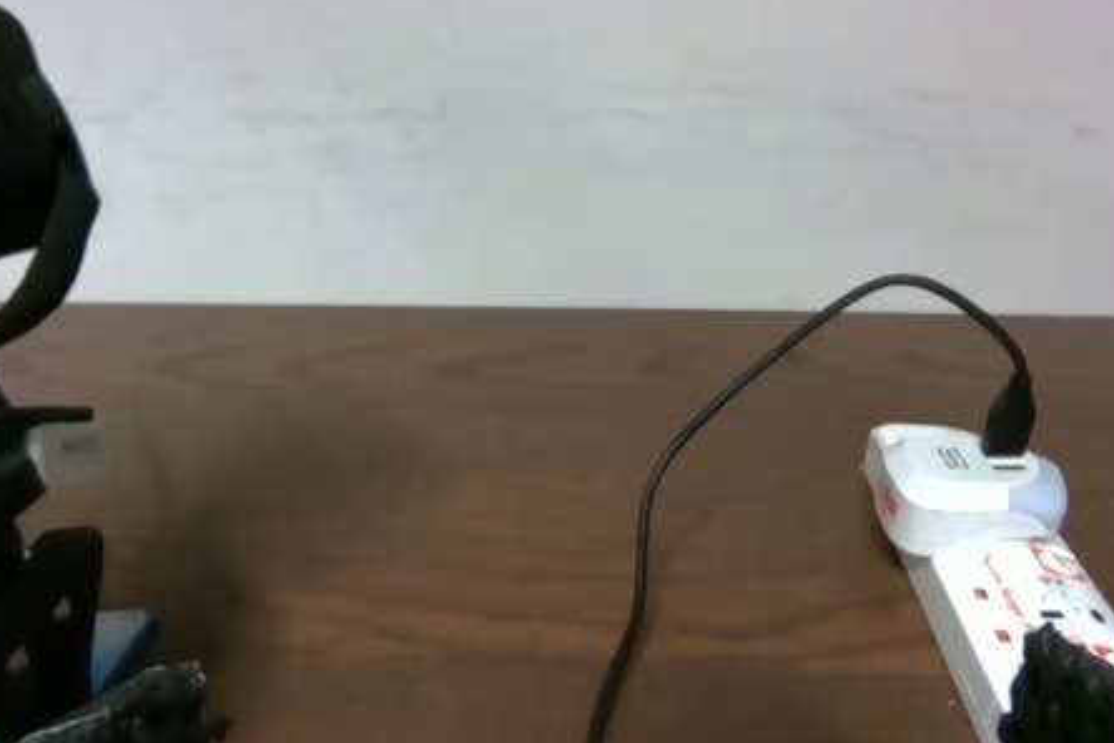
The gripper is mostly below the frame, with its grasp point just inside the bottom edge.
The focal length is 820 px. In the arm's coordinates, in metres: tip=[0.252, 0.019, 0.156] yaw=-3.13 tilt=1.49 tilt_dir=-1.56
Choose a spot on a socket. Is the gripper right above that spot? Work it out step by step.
Socket: pixel (1017, 591)
Spot straight below the gripper: below the image
Gap right in the image ≈ 0.158 m
Gap up in the image ≈ 0.167 m
Image right, in the arm's axes = (cos(yaw), sin(yaw)) = (cos(-3.13), sin(-3.13)) = (-1.000, -0.012)
Image up, in the arm's axes = (-sin(yaw), cos(yaw)) = (0.012, -1.000)
Move = gap right × image right + gap up × image up = 0.158 × (-1.000, -0.012) + 0.167 × (0.012, -1.000) = (-0.156, -0.169) m
Goal = tip + move = (0.252, 0.019) + (-0.156, -0.169) = (0.096, -0.150) m
Distance to move = √((-0.156)² + (-0.169)²) = 0.230 m
Lined up (within 0.02 m)? 0.230 ≥ 0.02, so no
